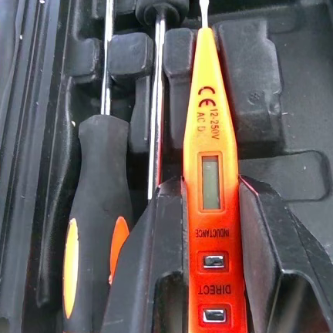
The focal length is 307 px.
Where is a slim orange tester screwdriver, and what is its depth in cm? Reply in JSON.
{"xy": [207, 177], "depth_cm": 9.4}
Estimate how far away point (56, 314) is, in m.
0.103
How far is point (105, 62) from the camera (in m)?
0.126
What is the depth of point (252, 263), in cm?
7.5
